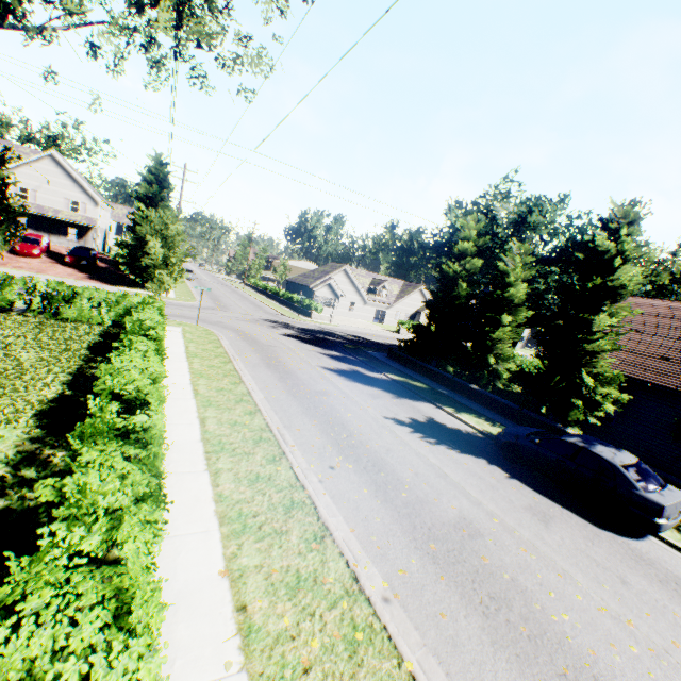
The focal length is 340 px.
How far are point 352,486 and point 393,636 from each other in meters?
3.58

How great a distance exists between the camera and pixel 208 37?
1120 centimetres

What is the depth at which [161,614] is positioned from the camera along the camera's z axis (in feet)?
9.77

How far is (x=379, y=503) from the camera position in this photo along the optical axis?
7.75 meters

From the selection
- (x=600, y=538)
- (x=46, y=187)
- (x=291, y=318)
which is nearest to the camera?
(x=600, y=538)

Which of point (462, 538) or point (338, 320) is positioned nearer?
point (462, 538)

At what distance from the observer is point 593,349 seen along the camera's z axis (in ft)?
49.0

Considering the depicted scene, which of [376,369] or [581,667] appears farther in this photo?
[376,369]

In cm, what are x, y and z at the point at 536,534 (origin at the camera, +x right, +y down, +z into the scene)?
(457, 452, 793)

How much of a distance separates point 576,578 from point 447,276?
18.5 m

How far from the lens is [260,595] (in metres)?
4.83

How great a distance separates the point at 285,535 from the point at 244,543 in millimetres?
735

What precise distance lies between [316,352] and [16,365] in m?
14.5

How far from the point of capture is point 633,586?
22.7ft

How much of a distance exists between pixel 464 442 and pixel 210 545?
9827mm

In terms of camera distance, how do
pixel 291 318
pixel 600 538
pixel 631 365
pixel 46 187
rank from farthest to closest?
1. pixel 46 187
2. pixel 291 318
3. pixel 631 365
4. pixel 600 538

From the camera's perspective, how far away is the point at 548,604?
5.96m

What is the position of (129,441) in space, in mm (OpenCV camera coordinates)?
(-3201, 1524, 5160)

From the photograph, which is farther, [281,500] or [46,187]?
[46,187]

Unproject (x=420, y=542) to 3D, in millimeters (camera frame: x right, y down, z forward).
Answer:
(1608, 4037, 6816)

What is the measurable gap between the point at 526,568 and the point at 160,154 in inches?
1490

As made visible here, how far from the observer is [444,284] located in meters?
23.0

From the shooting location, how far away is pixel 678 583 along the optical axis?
7.36m
